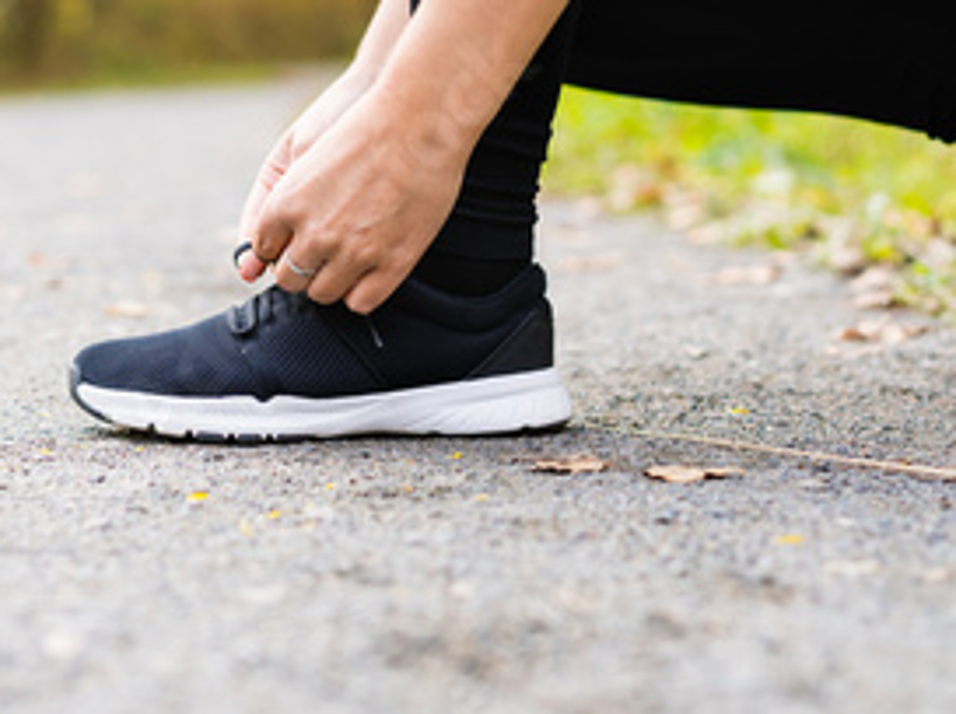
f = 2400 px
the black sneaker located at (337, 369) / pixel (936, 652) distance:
41 cm
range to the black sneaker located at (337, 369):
131 cm
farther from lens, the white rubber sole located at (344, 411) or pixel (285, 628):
the white rubber sole located at (344, 411)
